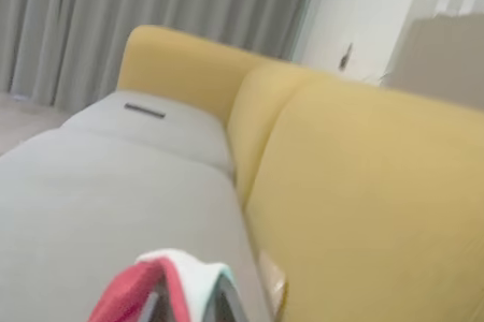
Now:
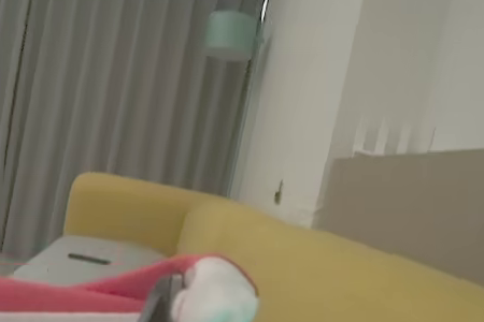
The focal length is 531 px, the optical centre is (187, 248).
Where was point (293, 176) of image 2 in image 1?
[364, 39]
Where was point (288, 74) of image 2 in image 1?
out of view
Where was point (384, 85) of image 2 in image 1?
out of view
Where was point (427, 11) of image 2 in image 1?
out of view
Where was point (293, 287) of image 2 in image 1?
[360, 126]
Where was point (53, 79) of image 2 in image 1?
out of view
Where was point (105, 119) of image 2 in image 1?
out of view
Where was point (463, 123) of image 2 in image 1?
out of view
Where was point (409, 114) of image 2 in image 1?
out of view
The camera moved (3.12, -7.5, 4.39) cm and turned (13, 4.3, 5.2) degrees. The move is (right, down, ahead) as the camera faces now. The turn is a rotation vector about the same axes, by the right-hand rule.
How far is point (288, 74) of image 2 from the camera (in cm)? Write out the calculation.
Match in image 1: out of view, so can't triangulate
Depth by eye: about 238.7 cm
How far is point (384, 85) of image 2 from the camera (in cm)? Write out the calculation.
Match in image 1: out of view, so can't triangulate
Depth by eye: about 162.2 cm
